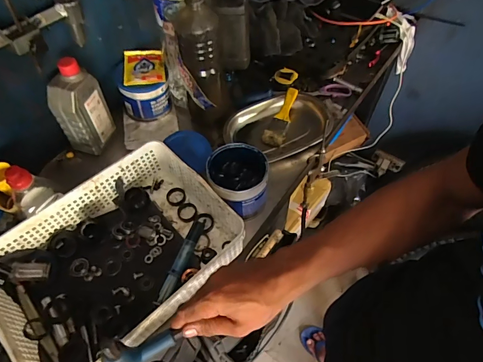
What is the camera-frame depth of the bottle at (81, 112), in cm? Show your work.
Opposite edges: (58, 61), (107, 142)
True span across the view ≈ 17.2 cm
Span in pixels = √((107 − 58)² + (142 − 61)²) = 95 px
Focal length ≈ 350 px
Depth = focal length × true span / span in pixels = 350 × 17.2 / 95 = 63.4 cm
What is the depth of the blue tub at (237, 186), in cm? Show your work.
Opposite edges: (242, 143), (242, 219)
True span across the view ≈ 13.1 cm
Span in pixels = 219 − 143 = 76 px
Depth = focal length × true span / span in pixels = 350 × 13.1 / 76 = 60.3 cm
